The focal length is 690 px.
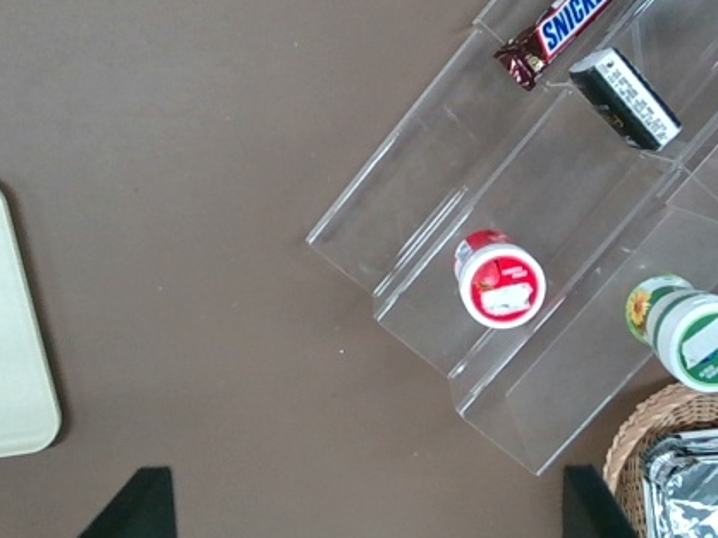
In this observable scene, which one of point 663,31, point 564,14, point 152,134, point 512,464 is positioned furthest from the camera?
point 512,464

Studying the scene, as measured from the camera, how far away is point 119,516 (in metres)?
0.124

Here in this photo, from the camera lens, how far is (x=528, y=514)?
667mm

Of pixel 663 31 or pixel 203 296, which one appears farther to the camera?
pixel 203 296

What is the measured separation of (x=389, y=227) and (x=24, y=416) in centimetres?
37.6

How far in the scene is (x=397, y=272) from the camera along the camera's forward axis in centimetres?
60.9

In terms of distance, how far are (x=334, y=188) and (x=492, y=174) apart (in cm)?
13.9

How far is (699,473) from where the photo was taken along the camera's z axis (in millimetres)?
595

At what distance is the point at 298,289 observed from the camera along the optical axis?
0.627 metres

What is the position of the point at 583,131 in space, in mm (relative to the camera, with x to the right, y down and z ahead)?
(195, -120, 575)

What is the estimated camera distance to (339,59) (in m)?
0.578

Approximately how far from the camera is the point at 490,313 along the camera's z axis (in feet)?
1.308

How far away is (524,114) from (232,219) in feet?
0.895

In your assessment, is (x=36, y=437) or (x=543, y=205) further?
(x=36, y=437)

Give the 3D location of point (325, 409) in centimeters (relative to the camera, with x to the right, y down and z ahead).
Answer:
(-3.1, 13.2, 65.0)

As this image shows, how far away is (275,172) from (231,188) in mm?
42

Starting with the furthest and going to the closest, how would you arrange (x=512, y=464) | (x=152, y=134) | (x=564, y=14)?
(x=512, y=464) → (x=152, y=134) → (x=564, y=14)

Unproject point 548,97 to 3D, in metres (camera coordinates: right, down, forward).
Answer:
(0.162, -0.147, 0.566)

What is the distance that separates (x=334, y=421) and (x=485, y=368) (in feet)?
0.640

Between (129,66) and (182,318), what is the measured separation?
0.738ft

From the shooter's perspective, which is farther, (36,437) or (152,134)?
(36,437)

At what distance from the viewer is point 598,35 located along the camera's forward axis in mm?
546

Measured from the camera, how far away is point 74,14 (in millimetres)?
582
